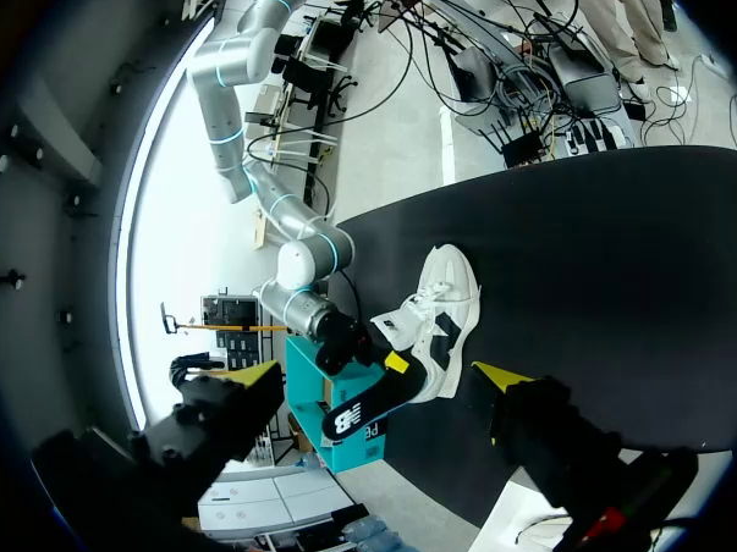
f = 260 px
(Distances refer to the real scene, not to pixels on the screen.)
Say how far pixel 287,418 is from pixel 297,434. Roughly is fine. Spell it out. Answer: Forty-eight centimetres.
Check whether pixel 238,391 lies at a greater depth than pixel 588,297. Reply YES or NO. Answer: NO.
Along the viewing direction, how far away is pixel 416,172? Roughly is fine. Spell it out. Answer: One hundred sixty-nine centimetres.
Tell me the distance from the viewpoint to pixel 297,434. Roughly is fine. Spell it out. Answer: Two hundred eighty-six centimetres.
